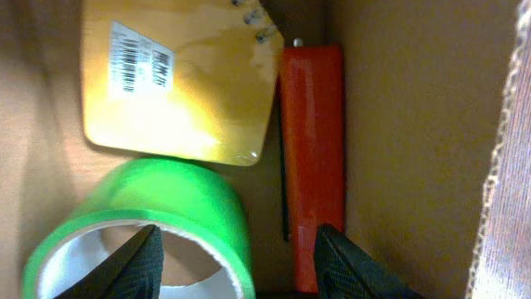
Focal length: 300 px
Q1. Describe the move, relative to the hand, that would put the fingertips at the yellow spiral notebook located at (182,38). A rough figure will do. Write numbers in words.
A1. left by two centimetres, up by five centimetres, forward by five centimetres

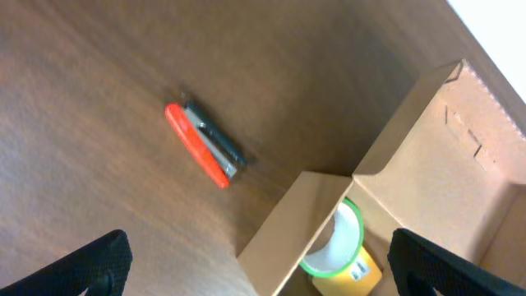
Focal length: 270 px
Q2. Describe the move, relative to the hand, that would put the fingertips at the tape roll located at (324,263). A rough figure will do. Write numbers in words.
A2. right by seven centimetres, down by nineteen centimetres, forward by fifteen centimetres

